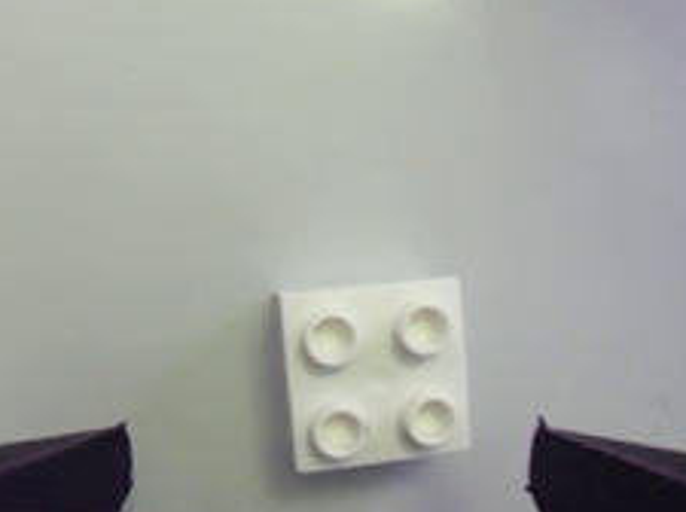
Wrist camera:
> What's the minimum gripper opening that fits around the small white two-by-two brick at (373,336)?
About 3.3 cm across.
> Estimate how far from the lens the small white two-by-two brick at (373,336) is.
12.7 cm or so.
